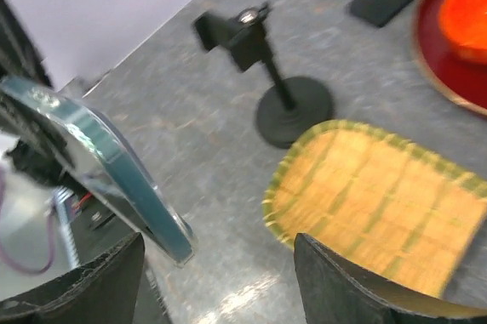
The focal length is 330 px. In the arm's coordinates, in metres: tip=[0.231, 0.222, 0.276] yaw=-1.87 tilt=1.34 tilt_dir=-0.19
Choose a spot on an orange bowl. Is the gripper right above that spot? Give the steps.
Orange bowl: at (467, 16)
Going straight down, the gripper lands at: (219, 242)
Offset right in the image ~ 0.212 m
Offset up in the image ~ 0.294 m
Image right, in the arm's axes = (cos(yaw), sin(yaw)) = (cos(-1.87), sin(-1.87)) = (-0.295, -0.956)
Image up, in the arm's axes = (-sin(yaw), cos(yaw)) = (0.956, -0.295)
Move = offset right * image right + offset up * image up = 0.212 * (-0.295, -0.956) + 0.294 * (0.956, -0.295) = (0.219, -0.289) m
Goal = tip + move = (0.231, 0.222) + (0.219, -0.289) = (0.450, -0.067) m
Distance to move = sqrt(0.219**2 + (-0.289)**2) = 0.363 m
Lined up (within 0.02 m)? 0.363 >= 0.02, so no
